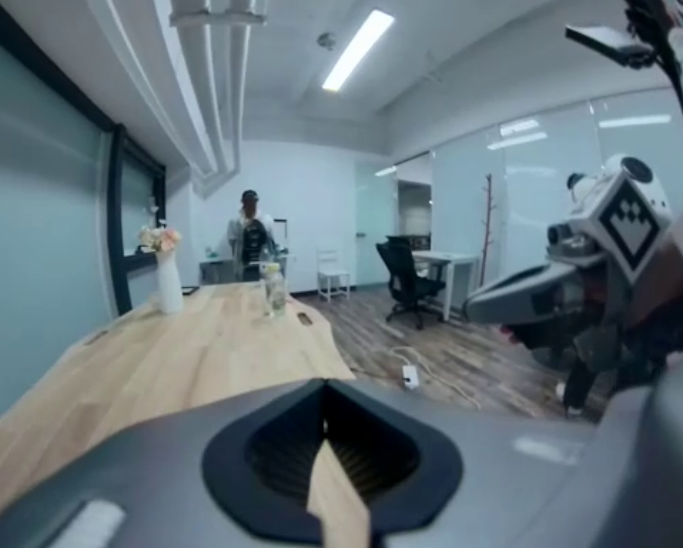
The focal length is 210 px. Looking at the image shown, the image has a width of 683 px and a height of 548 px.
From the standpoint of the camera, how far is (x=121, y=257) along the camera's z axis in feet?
2.713

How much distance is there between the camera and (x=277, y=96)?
2.830 m

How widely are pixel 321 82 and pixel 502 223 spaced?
331.9 cm

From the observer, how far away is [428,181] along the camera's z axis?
374.9cm

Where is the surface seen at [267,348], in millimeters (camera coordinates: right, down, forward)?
(-145, 148, 398)

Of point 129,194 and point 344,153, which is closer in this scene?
point 129,194

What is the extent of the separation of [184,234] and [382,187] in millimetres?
3711

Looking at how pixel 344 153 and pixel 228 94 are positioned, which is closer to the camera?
pixel 228 94

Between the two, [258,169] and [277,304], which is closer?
[277,304]

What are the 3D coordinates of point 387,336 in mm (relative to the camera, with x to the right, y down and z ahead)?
(505, 677, 2314)

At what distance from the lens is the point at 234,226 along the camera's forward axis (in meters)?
2.077

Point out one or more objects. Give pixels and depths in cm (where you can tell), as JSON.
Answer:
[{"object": "office chair", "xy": [411, 281], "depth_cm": 248.3}, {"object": "bottle", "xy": [273, 290]}, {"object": "long table", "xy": [177, 361], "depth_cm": 31.6}, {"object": "vase", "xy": [168, 281], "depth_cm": 56.9}, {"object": "person", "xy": [250, 224]}]

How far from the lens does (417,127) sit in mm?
3432

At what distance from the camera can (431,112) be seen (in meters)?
3.074

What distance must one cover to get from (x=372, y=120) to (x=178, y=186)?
3.909 m

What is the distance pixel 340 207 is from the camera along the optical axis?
3893mm

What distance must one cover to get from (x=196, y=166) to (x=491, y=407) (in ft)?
11.081

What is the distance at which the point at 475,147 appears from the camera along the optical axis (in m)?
2.595
